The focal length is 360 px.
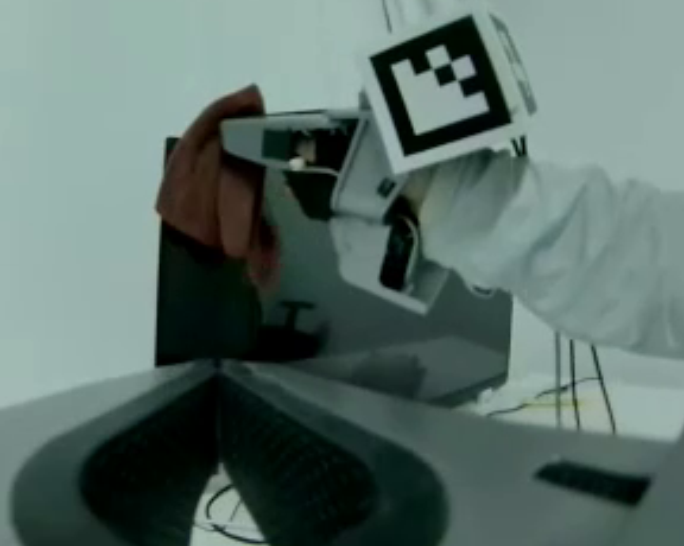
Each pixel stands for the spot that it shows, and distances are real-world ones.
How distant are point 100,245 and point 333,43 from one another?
0.708 metres

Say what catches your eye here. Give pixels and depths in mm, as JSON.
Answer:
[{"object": "cloth", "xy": [212, 186], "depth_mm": 253}, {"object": "monitor", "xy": [331, 319], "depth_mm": 457}]

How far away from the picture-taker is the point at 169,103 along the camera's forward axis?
0.529m

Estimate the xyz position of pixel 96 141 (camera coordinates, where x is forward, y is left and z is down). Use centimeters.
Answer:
(45.3, 38.7, -20.4)

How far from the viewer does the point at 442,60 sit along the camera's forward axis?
0.148m

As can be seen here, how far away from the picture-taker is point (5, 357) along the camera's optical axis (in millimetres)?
387

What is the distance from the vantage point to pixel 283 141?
20.7cm

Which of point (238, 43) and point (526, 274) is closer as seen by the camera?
point (526, 274)

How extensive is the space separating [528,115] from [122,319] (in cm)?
56.9

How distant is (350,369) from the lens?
1.579 ft

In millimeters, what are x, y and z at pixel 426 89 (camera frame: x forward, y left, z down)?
(155, -42, -81)

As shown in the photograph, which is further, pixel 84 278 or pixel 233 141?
pixel 84 278

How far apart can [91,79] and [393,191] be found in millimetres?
574

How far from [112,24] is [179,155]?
0.490m

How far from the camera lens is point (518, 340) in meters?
1.145

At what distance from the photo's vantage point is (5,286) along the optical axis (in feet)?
1.253

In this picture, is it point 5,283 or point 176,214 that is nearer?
point 176,214

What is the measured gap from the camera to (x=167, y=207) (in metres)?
0.253
